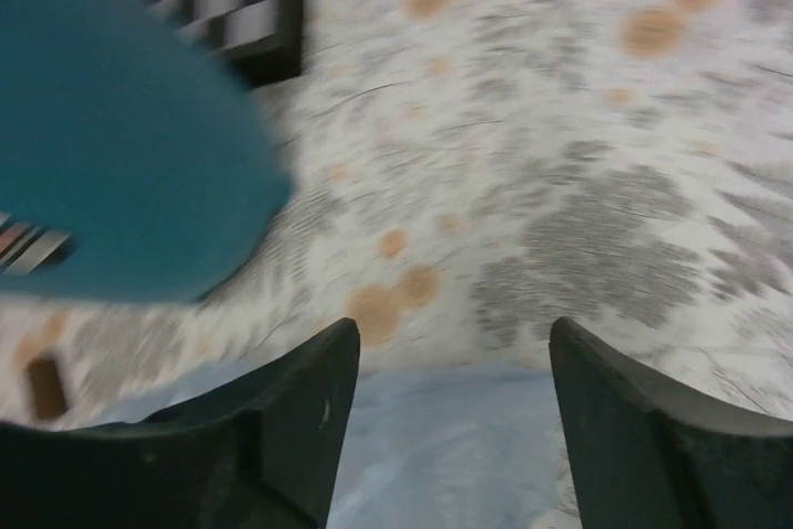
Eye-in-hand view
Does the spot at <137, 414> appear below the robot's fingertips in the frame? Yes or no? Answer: Yes.
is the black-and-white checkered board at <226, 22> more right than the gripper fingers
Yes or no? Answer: no
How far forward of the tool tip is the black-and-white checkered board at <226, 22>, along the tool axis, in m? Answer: Close to 0.338m.
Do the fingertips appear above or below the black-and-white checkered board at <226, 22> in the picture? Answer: The fingertips appear below the black-and-white checkered board at <226, 22> in the picture.
